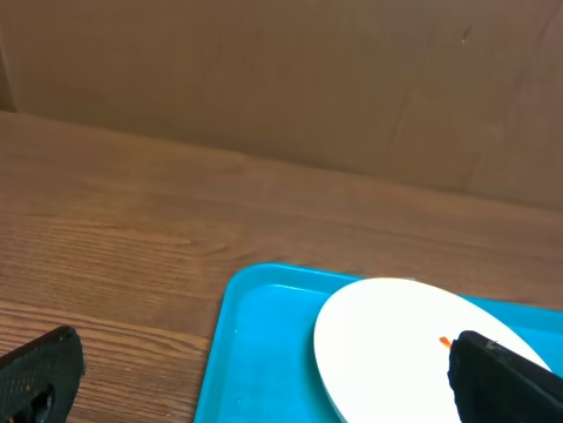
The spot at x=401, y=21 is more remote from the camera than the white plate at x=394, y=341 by 0.177 m.
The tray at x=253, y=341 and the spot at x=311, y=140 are 0.372 m apart.
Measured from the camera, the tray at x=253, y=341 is 0.299 m away.
